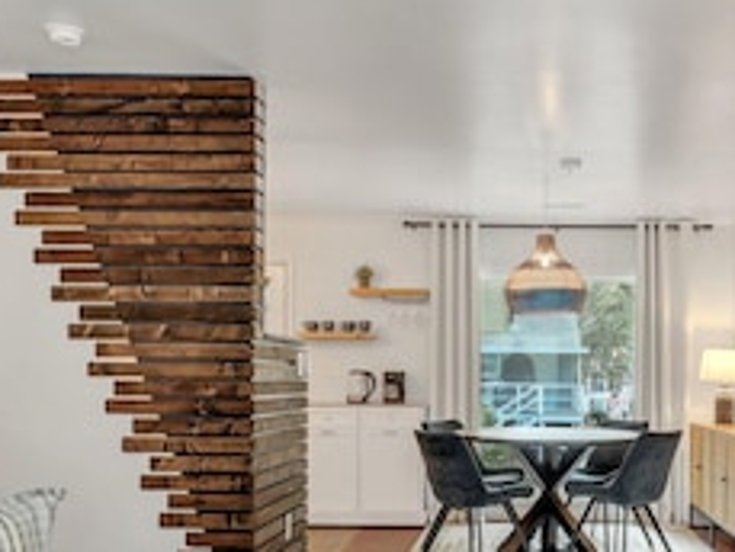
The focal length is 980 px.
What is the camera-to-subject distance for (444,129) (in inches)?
207

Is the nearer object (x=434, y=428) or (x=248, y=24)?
(x=248, y=24)

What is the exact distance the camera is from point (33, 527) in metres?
2.42

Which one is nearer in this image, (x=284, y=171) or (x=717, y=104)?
(x=717, y=104)

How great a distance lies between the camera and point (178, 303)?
4.36 metres

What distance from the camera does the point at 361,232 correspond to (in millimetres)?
8044

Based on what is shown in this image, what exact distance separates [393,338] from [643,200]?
232 cm

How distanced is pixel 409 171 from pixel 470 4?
2834 mm

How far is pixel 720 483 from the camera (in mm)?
6083

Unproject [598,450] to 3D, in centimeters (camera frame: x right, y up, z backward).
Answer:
(142, -107, -576)

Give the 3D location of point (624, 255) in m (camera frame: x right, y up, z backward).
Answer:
(2.10, 0.17, -7.75)

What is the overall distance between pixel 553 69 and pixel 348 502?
4.37m

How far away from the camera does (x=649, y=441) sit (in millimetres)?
5000

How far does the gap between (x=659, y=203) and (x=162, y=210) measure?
12.9 feet

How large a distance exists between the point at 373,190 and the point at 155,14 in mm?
3321

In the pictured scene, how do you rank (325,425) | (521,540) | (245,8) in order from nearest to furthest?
(245,8)
(521,540)
(325,425)

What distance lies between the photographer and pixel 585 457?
583cm

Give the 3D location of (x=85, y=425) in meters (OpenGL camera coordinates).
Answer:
(-1.16, -0.65, -4.38)

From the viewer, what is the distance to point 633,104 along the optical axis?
4558mm

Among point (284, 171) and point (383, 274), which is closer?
point (284, 171)

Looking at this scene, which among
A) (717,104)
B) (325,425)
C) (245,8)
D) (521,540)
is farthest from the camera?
(325,425)

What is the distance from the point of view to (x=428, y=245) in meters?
7.85

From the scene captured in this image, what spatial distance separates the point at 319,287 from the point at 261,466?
3769 millimetres
